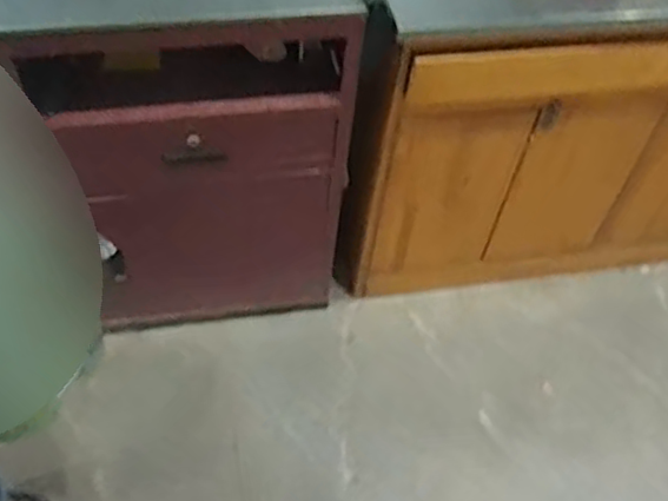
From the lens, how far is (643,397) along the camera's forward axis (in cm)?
175.8

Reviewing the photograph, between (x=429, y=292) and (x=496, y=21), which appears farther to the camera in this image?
(x=429, y=292)

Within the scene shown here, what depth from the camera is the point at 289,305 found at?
71.12 inches

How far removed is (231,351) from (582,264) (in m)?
0.900

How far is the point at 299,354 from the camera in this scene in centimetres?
176.0

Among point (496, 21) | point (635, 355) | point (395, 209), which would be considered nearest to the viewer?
point (496, 21)

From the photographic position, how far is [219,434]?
1.648 m

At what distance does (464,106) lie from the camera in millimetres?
1419

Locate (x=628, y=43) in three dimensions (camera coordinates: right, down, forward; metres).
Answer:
(0.525, -0.372, 1.354)

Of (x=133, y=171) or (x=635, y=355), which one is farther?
(x=635, y=355)

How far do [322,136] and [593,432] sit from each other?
0.883 meters

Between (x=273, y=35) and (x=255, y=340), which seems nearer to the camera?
(x=273, y=35)

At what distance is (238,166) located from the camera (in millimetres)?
1445

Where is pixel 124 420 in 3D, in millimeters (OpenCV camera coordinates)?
(-445, 356, 1629)

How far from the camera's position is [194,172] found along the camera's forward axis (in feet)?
4.684

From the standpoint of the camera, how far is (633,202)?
1781mm

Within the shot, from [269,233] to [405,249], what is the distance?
1.043 feet

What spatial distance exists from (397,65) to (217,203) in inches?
18.40

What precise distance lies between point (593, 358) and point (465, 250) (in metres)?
0.387

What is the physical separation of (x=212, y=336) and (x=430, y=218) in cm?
57.0

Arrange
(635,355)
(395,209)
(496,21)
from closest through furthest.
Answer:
(496,21) < (395,209) < (635,355)

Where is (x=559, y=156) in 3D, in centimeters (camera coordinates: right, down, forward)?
(47.0, -19.9, 159.7)

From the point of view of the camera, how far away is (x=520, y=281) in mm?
1891
